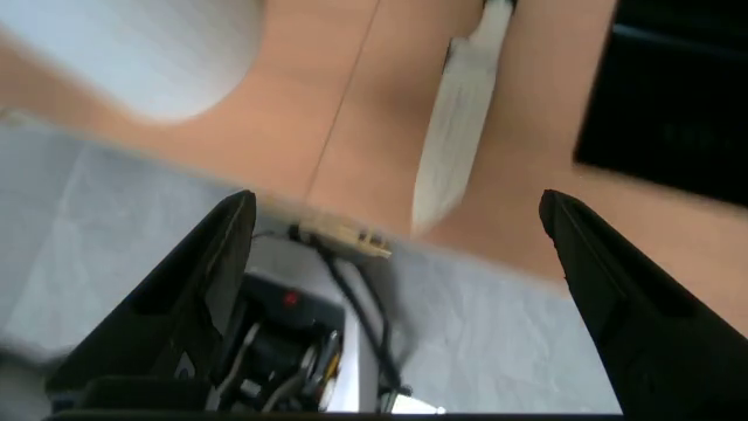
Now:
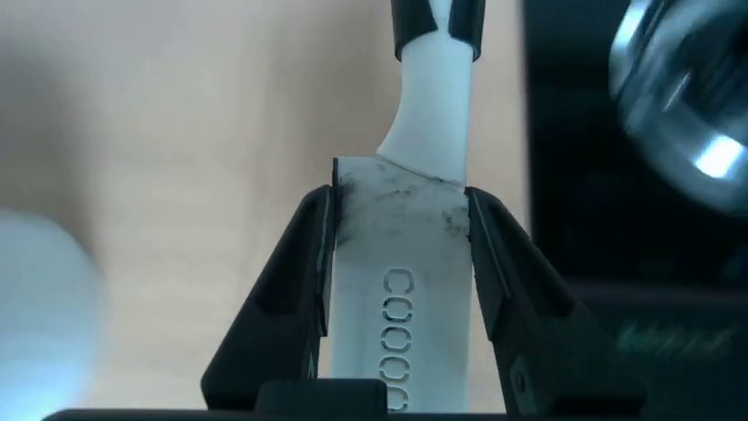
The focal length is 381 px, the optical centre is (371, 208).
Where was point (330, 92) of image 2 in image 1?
out of view
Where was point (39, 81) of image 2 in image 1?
out of view
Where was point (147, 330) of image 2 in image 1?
[281, 44]
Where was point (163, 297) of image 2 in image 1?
[296, 24]
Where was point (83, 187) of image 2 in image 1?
out of view
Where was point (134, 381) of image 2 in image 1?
[267, 76]
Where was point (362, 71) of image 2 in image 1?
out of view
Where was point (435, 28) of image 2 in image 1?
out of view
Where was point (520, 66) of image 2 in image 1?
out of view
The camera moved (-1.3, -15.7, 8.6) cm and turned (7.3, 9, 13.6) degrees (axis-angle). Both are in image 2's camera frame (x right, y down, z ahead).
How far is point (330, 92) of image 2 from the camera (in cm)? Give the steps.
Match in image 1: out of view, so can't triangulate
Depth by eye ≈ 28.8 cm
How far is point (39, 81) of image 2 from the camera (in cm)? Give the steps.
Match in image 1: out of view, so can't triangulate
Depth by eye ≈ 30.0 cm
